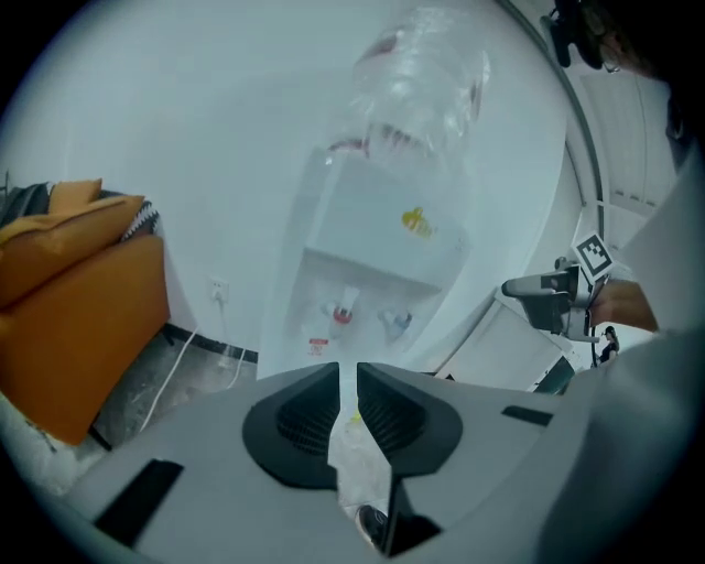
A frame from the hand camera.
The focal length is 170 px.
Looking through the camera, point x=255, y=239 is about 0.474 m away.
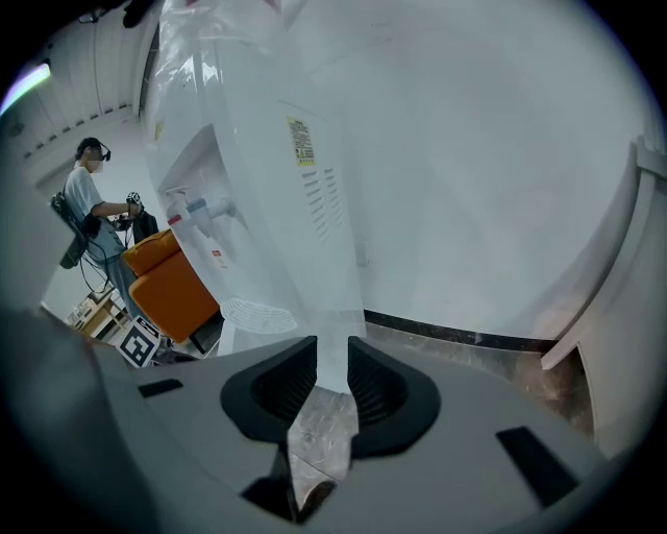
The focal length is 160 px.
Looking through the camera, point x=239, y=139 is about 0.098 m away.
